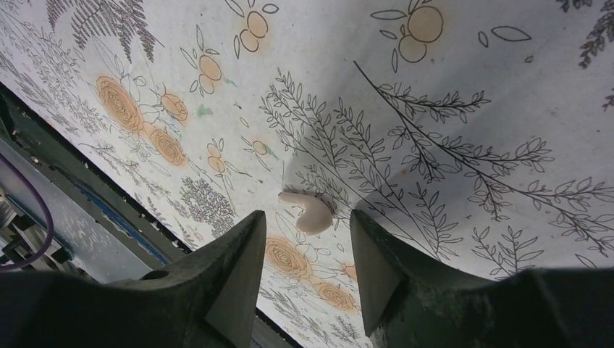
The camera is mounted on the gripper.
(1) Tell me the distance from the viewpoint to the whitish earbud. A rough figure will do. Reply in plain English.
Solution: The depth is 0.15 meters.
